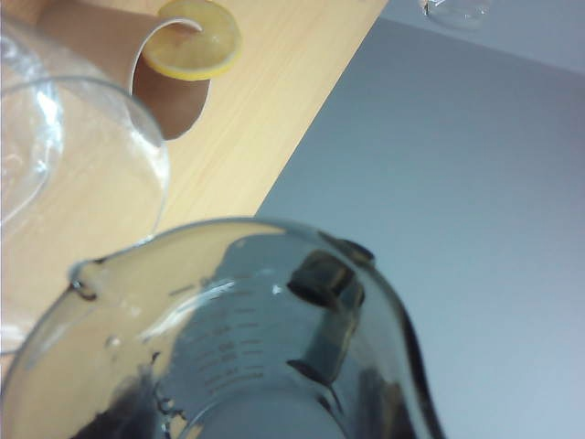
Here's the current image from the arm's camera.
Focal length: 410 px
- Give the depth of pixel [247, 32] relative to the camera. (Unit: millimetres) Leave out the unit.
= 468
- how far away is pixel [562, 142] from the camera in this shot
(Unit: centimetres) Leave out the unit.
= 174.2
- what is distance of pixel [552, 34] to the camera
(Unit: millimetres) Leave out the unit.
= 1844
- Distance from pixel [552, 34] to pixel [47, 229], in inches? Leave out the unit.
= 85.6
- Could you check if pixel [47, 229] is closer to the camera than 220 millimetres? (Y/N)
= N.
